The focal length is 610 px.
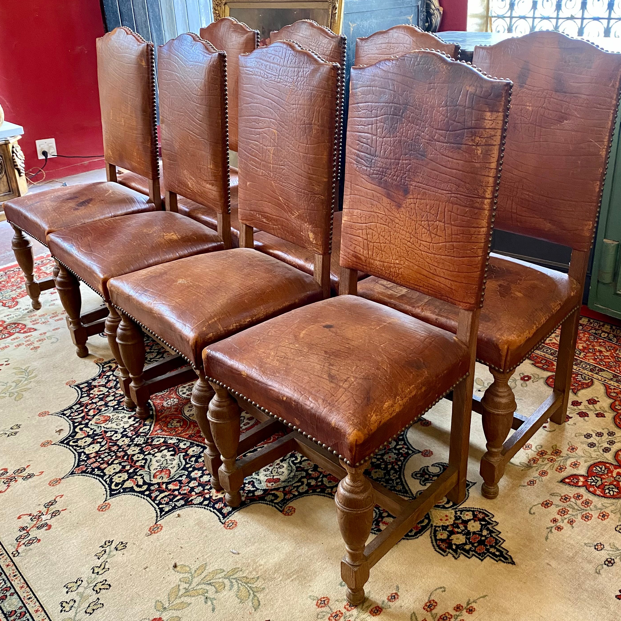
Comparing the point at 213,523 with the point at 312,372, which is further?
the point at 213,523

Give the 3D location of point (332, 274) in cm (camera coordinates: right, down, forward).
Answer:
(6, -10, 172)

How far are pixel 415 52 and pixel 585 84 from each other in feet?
1.53

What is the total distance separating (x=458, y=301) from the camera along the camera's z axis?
51.7 inches

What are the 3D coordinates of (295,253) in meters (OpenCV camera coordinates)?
(-0.04, -0.17, 1.86)

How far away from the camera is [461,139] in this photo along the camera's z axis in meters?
1.20

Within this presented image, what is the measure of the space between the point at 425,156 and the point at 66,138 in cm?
382

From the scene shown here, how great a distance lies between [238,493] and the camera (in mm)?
1579

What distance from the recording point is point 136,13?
13.3 ft

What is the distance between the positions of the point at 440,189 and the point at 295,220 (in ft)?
1.55

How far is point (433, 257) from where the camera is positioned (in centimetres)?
133

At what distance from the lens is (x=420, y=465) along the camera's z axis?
170 cm

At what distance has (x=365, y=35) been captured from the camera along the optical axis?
2.74 metres

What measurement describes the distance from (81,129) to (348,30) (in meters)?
2.58

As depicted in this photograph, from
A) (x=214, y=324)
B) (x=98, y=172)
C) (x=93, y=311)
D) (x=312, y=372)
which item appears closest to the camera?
(x=312, y=372)

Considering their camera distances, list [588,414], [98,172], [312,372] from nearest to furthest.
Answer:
[312,372]
[588,414]
[98,172]

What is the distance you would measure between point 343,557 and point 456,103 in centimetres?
95

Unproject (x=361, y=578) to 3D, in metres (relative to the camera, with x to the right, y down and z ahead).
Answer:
(0.11, 0.56, 1.28)

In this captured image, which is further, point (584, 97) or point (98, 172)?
point (98, 172)

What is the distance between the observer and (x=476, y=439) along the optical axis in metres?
1.79

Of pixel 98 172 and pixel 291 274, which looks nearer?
pixel 291 274

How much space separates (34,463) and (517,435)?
1.35 metres

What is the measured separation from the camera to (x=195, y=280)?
1.65 metres
